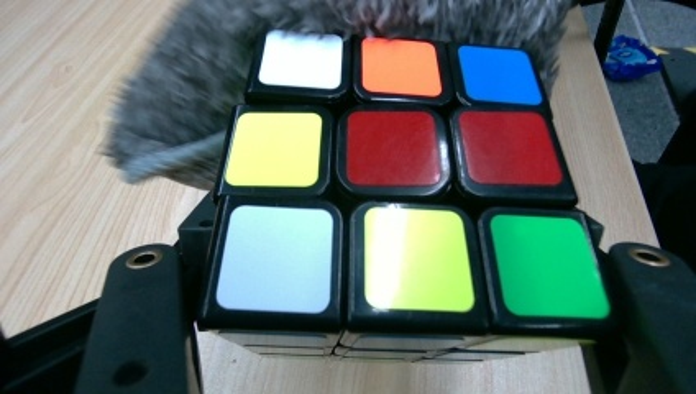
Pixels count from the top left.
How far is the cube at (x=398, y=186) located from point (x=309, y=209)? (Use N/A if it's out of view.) Roughly 1.8 cm.
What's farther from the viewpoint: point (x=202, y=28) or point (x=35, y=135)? Point (x=35, y=135).
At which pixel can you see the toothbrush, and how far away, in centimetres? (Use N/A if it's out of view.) N/A
